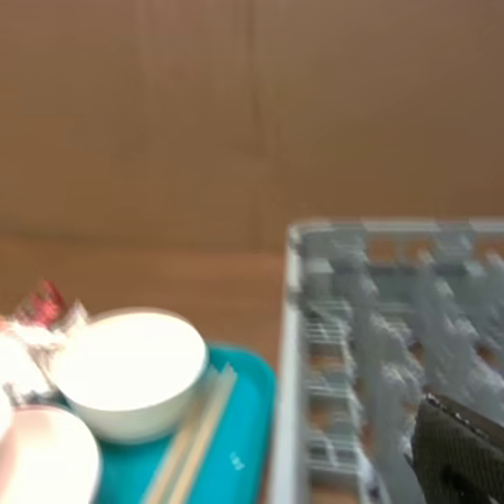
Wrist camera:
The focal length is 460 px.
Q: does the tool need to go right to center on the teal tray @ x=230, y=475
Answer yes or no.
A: Yes
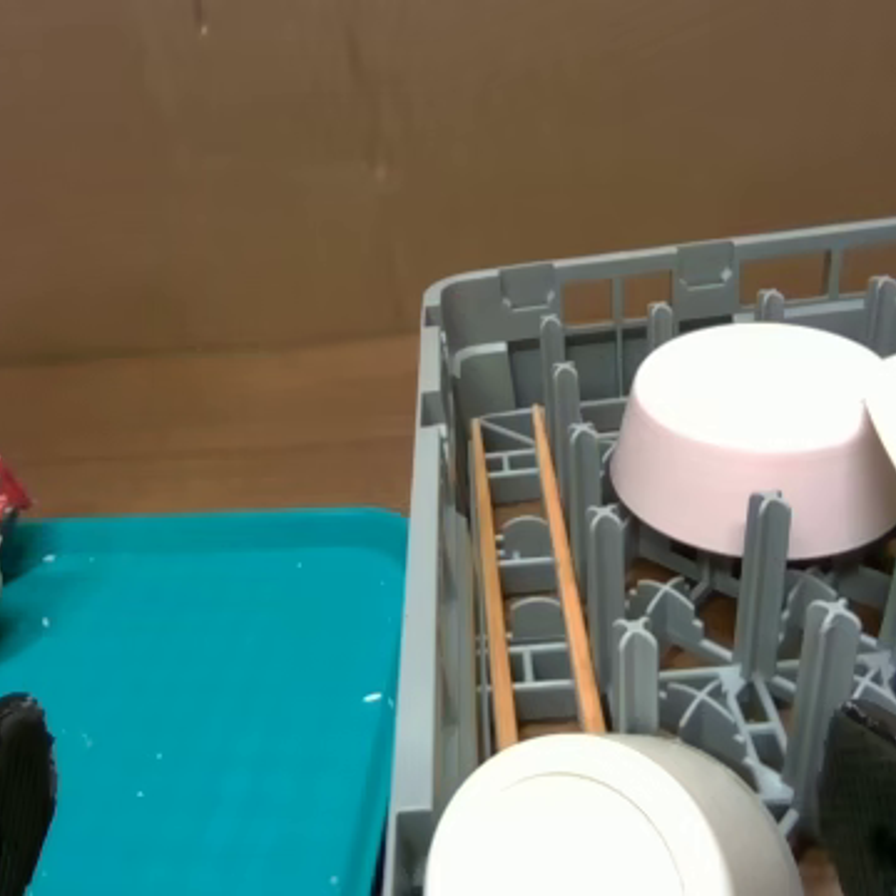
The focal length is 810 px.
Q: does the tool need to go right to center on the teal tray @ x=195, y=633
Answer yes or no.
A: No
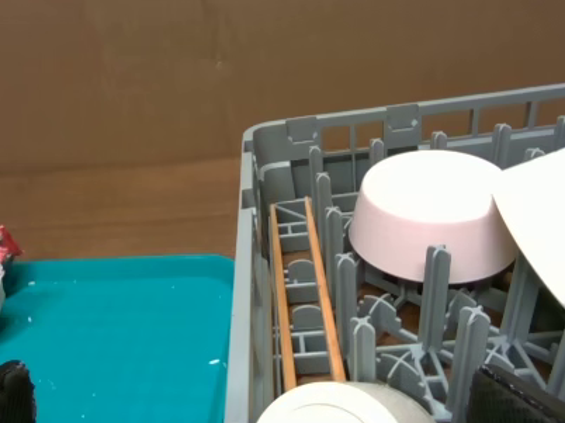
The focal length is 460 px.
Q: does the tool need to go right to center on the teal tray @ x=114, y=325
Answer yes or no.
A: No
